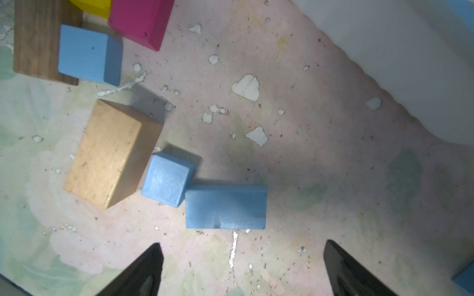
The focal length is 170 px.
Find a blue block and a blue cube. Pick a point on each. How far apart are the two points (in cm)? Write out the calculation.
Blue block: at (89, 50), depth ≈ 11.1 cm
Blue cube: at (170, 171), depth ≈ 12.1 cm
Difference across the image ≈ 9.1 cm
Depth difference = 12.1 - 11.1 = 1.0 cm
Distance = √(difference across the image² + depth difference²) = √(9.1² + 1.0²) = 9.2 cm
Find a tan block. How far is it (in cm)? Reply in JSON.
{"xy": [120, 136], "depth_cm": 10.5}
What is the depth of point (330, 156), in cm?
13.6
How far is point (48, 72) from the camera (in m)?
0.113
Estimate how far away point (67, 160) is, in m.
0.134
